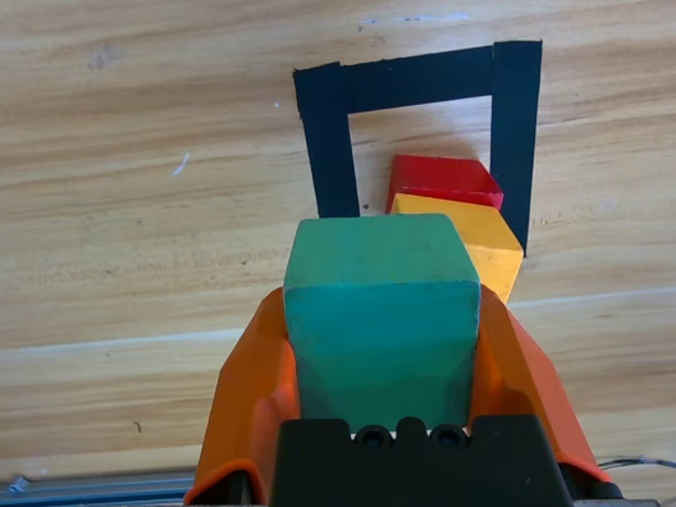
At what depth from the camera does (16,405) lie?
1.027ft

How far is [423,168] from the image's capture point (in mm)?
217

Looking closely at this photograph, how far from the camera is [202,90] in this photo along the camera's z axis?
218 millimetres

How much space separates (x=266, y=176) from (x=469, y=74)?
0.099 meters

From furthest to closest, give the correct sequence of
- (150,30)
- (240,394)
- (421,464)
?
(150,30)
(240,394)
(421,464)

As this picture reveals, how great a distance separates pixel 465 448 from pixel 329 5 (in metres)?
0.182

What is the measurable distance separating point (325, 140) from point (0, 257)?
7.10 inches

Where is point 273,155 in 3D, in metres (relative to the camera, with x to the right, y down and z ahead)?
(-0.029, -0.044, 0.232)

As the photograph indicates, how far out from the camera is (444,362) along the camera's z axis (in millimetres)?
114

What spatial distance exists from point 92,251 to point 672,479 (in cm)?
40.0

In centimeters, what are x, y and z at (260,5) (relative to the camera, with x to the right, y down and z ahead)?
(-3.0, -9.8, 20.2)

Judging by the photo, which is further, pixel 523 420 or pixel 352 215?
pixel 352 215

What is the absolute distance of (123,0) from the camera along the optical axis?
7.96 inches

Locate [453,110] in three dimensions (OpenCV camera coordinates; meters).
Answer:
(0.050, -0.062, 0.220)

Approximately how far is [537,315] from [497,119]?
4.43 inches

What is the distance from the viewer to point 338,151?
0.230 meters

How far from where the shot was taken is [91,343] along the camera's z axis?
0.288 m

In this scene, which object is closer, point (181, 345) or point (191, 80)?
point (191, 80)

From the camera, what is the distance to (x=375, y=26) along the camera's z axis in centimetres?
20.4

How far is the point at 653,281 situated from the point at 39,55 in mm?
309

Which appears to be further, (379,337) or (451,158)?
(451,158)

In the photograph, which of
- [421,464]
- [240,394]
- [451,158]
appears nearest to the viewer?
[421,464]

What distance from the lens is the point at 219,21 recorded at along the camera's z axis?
0.205 m
